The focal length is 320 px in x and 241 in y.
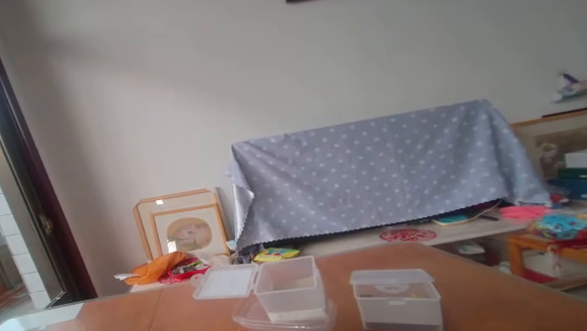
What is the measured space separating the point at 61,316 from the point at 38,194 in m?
0.923

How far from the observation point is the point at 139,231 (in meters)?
1.648

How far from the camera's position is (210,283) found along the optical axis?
54.7 cm

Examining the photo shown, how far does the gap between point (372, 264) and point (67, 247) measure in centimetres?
146.2

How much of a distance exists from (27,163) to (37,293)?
95.7 cm

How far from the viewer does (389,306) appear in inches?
20.75

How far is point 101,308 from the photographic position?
71.2 centimetres

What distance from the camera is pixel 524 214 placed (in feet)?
5.842

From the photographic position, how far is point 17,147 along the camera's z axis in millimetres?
1254

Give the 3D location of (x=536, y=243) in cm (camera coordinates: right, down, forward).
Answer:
(101.0, 46.7, 163.4)

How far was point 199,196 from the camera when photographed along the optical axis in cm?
168.1

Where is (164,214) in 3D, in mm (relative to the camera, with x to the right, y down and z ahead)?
(-723, 364, 1658)

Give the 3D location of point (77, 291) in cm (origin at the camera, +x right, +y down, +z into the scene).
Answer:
(-110.0, 85.5, 135.6)

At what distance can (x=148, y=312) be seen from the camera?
664 millimetres

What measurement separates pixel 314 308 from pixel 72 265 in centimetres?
149.7

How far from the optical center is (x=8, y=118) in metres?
1.242
